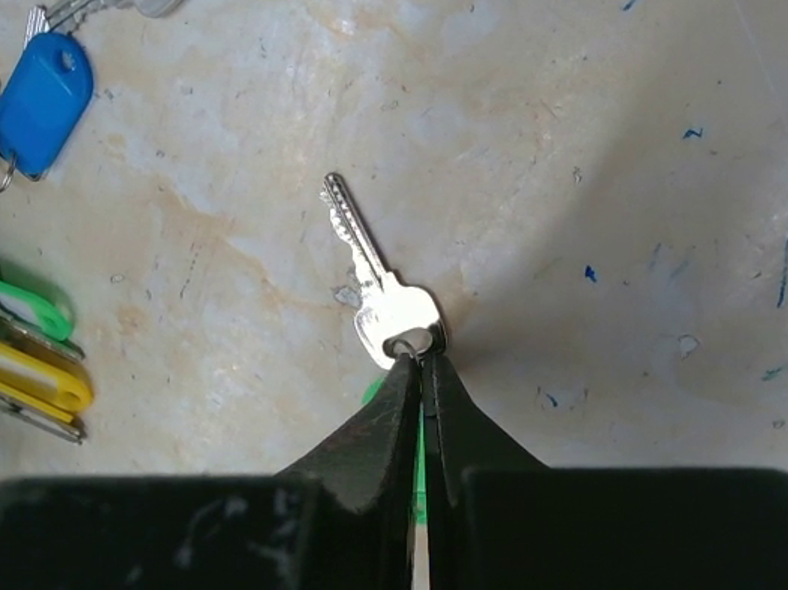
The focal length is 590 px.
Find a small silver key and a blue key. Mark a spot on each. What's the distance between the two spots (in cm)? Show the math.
Small silver key: pixel (400, 314), depth ≈ 15.2 cm
Blue key: pixel (39, 108), depth ≈ 16.9 cm
Difference across the image ≈ 12.2 cm
Depth difference = 16.9 - 15.2 = 1.7 cm
Straight-line distance = √(difference across the image² + depth difference²) = √(12.2² + 1.7²) = 12.3 cm
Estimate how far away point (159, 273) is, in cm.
18.1
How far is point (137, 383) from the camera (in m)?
0.20
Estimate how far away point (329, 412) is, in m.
0.17
